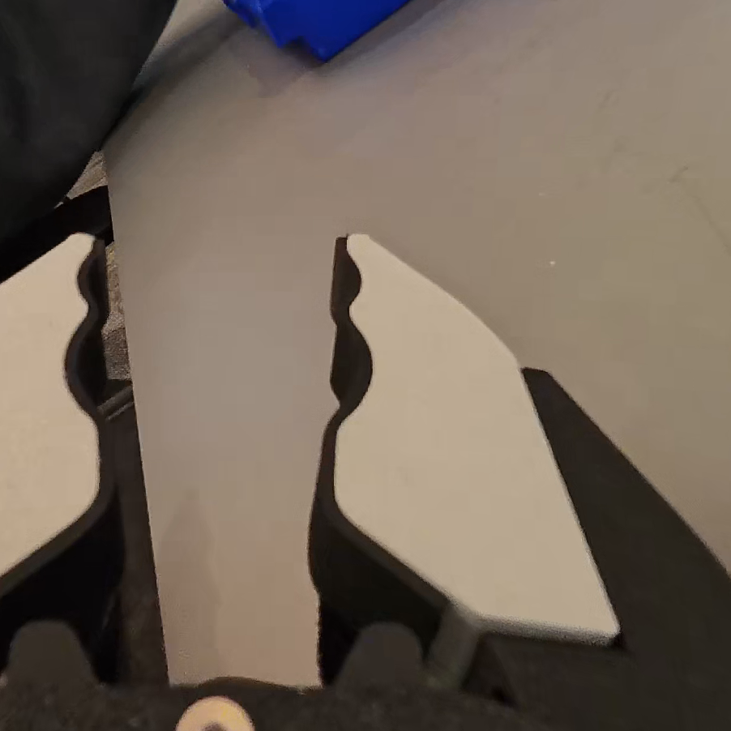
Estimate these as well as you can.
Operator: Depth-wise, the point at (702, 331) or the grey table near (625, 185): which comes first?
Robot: Of the point at (702, 331) and the grey table near (625, 185), nearest the camera position is the point at (702, 331).
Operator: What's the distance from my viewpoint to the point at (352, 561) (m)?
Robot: From the viewpoint of this photo, the point at (352, 561) is 0.075 meters away.
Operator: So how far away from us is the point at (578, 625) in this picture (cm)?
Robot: The estimated depth of the point at (578, 625) from the camera is 7.0 centimeters.
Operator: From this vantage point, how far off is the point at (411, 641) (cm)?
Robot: In camera coordinates, the point at (411, 641) has a depth of 6.5 centimeters.
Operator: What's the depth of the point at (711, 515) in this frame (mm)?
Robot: The point at (711, 515) has a depth from the camera of 171 millimeters.
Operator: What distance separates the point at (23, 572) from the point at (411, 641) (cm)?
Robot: Measured point to point, the point at (23, 572) and the point at (411, 641) are 3.8 centimeters apart.
